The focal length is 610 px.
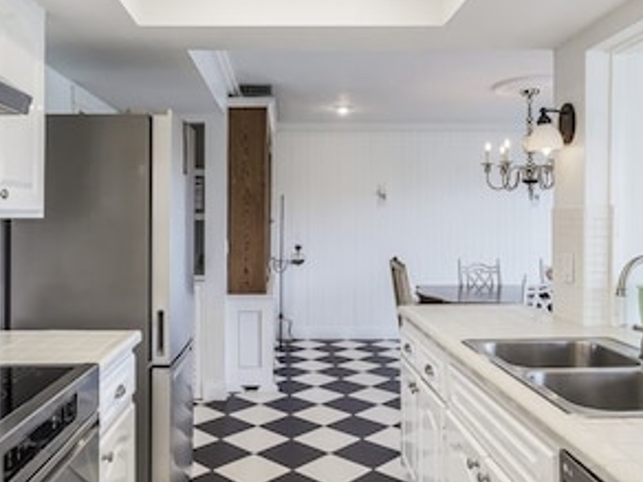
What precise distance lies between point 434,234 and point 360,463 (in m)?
3.86

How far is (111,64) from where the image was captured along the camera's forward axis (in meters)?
2.95

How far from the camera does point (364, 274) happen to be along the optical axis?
6.75 meters

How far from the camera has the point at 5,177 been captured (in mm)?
1904

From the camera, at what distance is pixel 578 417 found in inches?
54.3

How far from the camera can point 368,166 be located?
22.0ft

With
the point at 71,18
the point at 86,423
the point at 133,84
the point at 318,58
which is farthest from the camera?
the point at 318,58

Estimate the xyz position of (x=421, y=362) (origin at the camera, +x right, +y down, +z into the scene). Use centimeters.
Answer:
(41, 51, 260)

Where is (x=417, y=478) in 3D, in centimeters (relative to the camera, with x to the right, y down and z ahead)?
(41, 104, 273)

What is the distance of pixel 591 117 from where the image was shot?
8.54ft

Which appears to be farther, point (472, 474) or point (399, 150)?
point (399, 150)

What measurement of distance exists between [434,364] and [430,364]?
0.24 ft

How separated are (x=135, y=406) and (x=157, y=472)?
29 centimetres

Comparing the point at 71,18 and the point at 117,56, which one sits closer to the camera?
the point at 71,18

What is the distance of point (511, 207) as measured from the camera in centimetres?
683

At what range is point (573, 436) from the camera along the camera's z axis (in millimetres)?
1266

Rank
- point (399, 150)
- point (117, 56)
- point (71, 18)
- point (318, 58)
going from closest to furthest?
point (71, 18)
point (117, 56)
point (318, 58)
point (399, 150)

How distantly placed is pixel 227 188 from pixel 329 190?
2227mm

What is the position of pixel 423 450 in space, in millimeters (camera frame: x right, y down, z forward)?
(417, 868, 2581)

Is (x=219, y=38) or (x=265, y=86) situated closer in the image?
(x=219, y=38)

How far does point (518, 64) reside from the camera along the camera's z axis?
14.0 ft

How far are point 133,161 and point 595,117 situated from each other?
192cm

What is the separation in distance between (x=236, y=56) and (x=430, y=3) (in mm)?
1751
